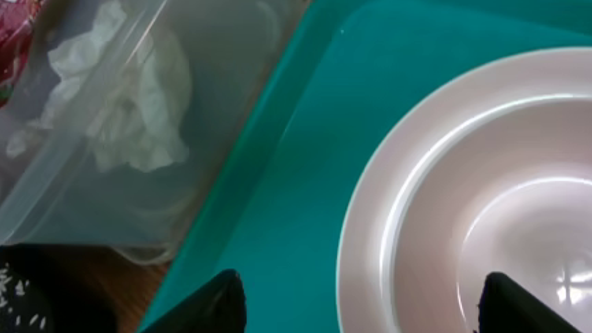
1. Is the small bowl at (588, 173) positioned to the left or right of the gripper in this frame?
right
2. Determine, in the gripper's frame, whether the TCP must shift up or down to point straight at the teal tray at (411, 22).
up
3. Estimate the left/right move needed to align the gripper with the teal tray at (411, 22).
right 0.027 m
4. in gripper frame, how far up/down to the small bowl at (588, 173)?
down 0.023 m
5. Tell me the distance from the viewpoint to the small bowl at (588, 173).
approximately 0.188 m
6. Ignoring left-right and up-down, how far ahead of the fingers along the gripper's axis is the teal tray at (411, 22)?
approximately 0.179 m
